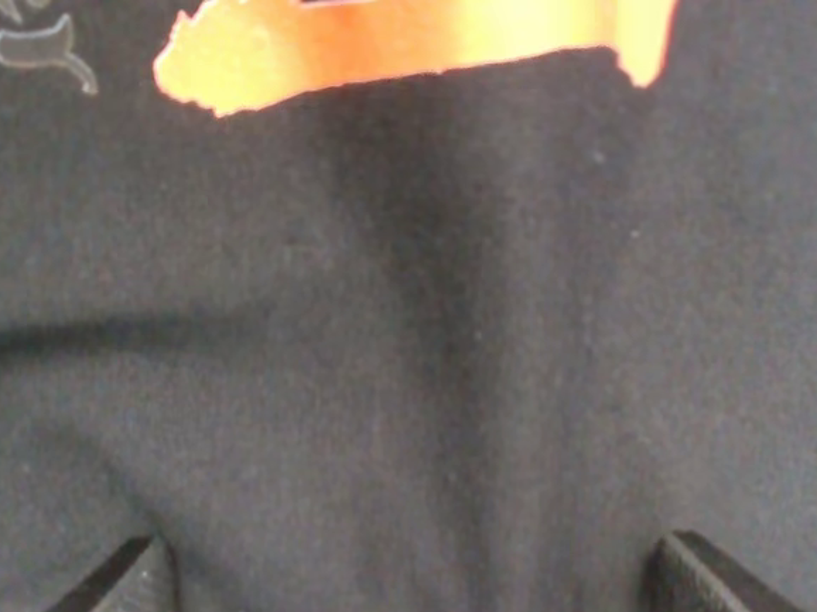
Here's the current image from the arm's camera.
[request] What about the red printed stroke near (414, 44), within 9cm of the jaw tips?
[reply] Yes
